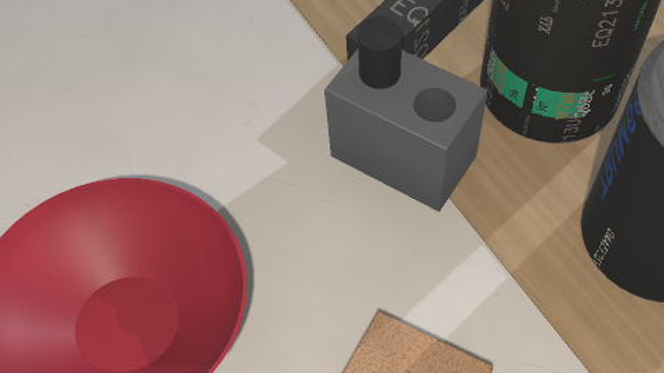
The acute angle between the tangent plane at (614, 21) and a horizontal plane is 90 deg.
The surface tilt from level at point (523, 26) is 90 deg.
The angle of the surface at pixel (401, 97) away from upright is 90 deg.
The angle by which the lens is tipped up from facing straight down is 32 deg.
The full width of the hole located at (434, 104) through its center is 1.9 cm.
